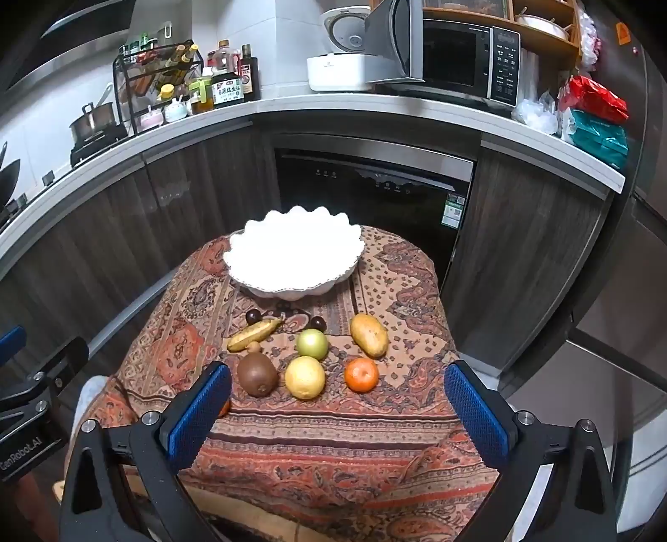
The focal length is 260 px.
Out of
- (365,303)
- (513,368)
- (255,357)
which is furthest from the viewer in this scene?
(513,368)

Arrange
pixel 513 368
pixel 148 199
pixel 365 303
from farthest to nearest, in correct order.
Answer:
pixel 513 368 > pixel 148 199 > pixel 365 303

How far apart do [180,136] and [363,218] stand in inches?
22.04

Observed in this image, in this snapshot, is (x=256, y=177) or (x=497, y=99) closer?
(x=497, y=99)

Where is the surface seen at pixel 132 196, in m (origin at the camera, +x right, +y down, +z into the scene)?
(-0.485, -0.189, 0.469)

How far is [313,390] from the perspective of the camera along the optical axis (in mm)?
308

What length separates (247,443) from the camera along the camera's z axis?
27.5 cm

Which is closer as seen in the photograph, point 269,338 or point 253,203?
point 269,338

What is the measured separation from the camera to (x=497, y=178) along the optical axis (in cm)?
44.8

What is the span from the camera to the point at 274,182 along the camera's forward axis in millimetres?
844

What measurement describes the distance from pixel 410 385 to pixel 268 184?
773 millimetres

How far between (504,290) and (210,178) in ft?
2.855

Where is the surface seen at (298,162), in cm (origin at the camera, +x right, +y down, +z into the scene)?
(-10.8, -33.3, 74.0)

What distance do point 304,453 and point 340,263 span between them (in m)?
0.371

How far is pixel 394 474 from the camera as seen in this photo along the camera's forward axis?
24.1cm

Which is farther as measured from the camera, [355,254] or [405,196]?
[405,196]

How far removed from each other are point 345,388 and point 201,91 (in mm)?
889

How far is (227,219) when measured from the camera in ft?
2.521

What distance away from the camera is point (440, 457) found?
8.80 inches

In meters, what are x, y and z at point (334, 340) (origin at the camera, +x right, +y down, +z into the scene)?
(0.002, 0.114, 0.412)

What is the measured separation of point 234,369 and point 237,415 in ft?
0.269

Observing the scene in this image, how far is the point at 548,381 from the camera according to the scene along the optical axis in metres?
0.442

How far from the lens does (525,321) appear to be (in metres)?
0.580
